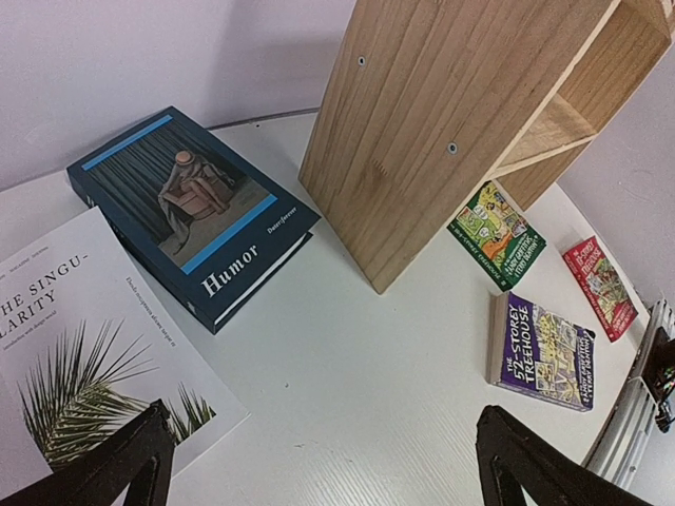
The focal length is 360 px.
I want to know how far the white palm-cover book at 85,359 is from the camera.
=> Approximately 25.4 cm.
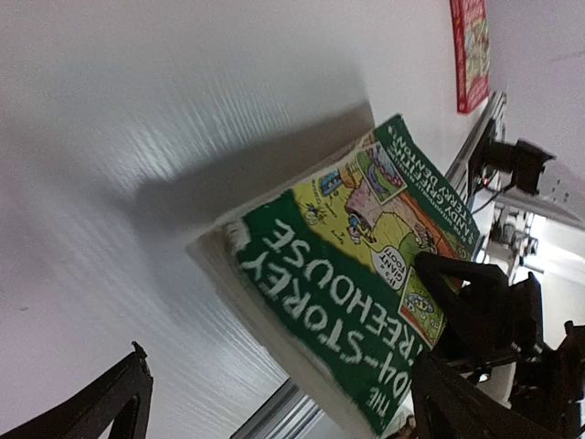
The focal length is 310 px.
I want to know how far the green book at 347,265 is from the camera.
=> Approximately 15.6 cm.
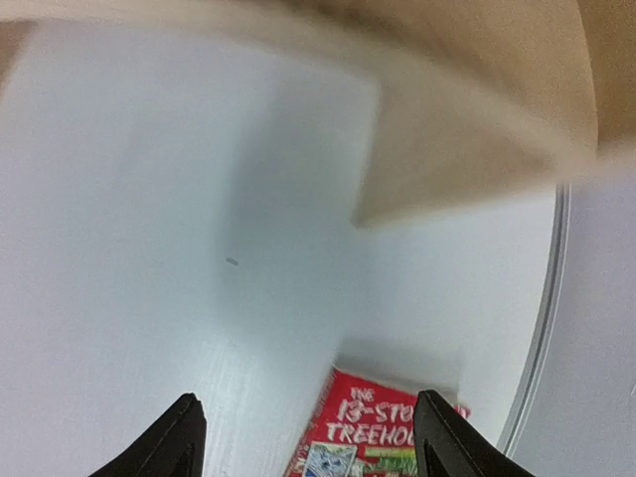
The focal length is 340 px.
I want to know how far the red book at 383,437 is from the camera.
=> Approximately 24.0 cm.
